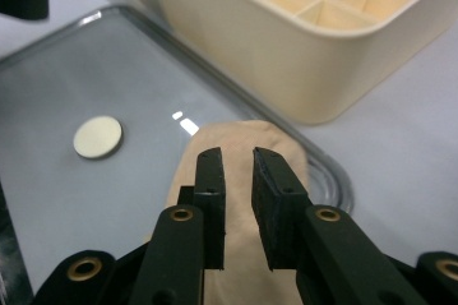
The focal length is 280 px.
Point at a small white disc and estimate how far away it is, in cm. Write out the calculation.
Pixel: (97, 137)
Endpoints: (74, 137), (123, 137)
Span in the image = 123 - 74 = 49 px
Actual span ≈ 3.6 cm
Distance = focal length * actual span / span in the image = 280 * 3.6 / 49 = 20.6 cm
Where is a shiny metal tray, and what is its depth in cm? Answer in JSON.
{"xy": [40, 89], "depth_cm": 23.6}
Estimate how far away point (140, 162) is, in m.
0.186
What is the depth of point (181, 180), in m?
0.171
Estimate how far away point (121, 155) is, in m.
0.190
